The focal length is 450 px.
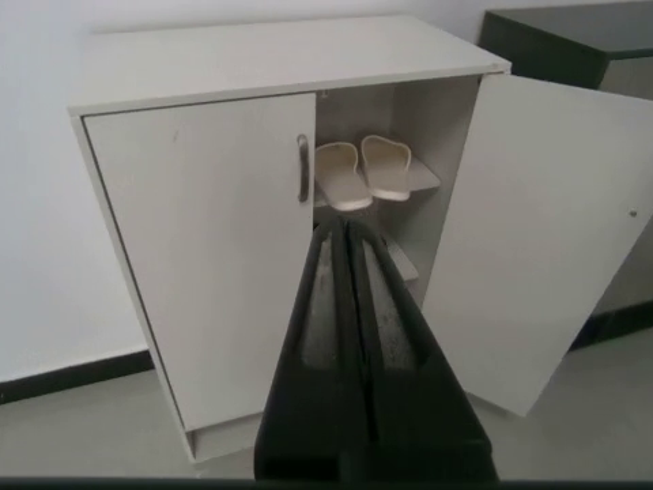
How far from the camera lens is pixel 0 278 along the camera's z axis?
73.1cm

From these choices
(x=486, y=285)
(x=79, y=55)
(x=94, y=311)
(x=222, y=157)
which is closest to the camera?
(x=222, y=157)

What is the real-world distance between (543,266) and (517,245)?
4.5 cm

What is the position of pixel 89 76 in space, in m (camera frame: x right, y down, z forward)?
(-0.240, -0.170, 0.440)

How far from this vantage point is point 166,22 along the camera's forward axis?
597 mm

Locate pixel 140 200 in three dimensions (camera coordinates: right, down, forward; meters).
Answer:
(-0.192, -0.045, 0.451)

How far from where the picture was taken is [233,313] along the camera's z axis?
606 mm

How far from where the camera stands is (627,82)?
23.57 inches

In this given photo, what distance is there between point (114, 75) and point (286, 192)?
21.3 cm

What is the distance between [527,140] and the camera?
1.777 ft

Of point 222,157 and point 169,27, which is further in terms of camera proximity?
point 169,27

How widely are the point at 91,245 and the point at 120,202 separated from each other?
1.198 ft

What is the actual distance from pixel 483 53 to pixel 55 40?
54.2 centimetres

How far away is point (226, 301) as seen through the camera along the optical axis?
585 mm

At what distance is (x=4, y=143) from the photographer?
0.613m

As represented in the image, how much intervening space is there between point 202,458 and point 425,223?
602 millimetres

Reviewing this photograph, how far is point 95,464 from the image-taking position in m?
0.818

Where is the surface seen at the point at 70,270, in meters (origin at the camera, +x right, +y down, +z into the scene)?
(-0.454, 0.045, 0.764)

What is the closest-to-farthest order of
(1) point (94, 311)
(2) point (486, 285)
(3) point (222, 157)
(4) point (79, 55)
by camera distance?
(3) point (222, 157) < (4) point (79, 55) < (2) point (486, 285) < (1) point (94, 311)

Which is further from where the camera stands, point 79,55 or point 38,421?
point 38,421

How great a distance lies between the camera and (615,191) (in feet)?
1.732

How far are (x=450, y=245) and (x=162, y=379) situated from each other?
46.2 cm

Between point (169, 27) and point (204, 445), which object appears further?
point (204, 445)
